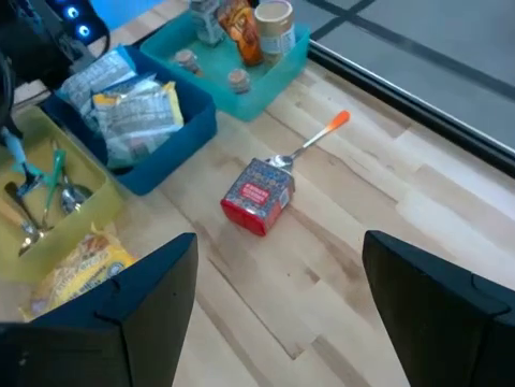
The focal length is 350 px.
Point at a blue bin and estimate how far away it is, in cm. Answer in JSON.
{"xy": [141, 178], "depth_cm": 49.3}
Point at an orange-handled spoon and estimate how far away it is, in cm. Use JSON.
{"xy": [343, 116], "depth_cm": 54.5}
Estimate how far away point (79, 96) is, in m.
0.563
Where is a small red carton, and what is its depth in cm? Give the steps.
Pixel: (254, 200)
Endpoints: (238, 224), (278, 168)
Span in pixels = √((278 − 238)² + (224 − 168)²) = 69 px
True span ≈ 8.9 cm
Depth = focal length × true span ÷ span in pixels = 350 × 8.9 ÷ 69 = 45.1 cm
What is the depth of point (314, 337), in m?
0.389
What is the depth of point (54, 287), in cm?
42.4
